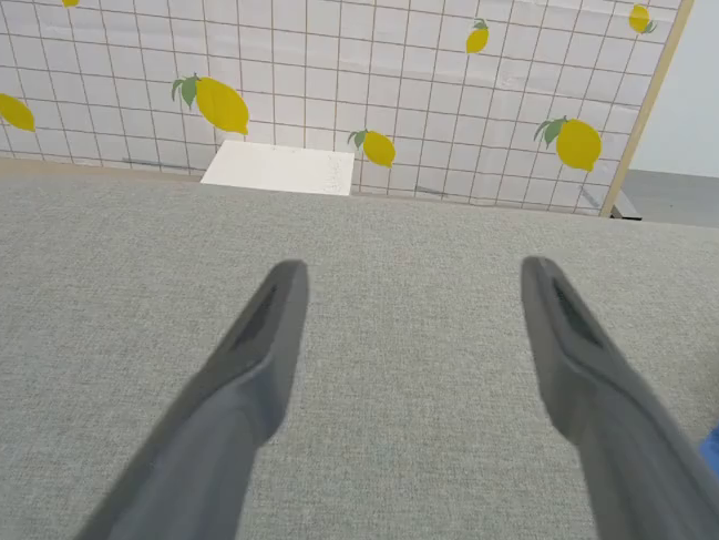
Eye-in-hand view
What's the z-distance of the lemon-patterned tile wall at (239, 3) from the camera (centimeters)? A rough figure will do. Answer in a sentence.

The estimated depth of the lemon-patterned tile wall at (239, 3) from the camera is 76 cm.

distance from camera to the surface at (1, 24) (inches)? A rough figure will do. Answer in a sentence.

Relative to the camera, the surface at (1, 24) sits at a depth of 31 in.

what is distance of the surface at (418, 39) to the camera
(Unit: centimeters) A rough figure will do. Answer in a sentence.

The surface at (418, 39) has a depth from the camera of 78 cm.

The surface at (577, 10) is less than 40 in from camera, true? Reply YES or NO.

YES

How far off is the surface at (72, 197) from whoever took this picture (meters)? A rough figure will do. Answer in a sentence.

The z-distance from the camera to the surface at (72, 197) is 0.38 m.

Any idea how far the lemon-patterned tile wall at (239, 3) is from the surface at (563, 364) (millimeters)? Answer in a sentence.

A straight line from the lemon-patterned tile wall at (239, 3) to the surface at (563, 364) would be 811 mm long.

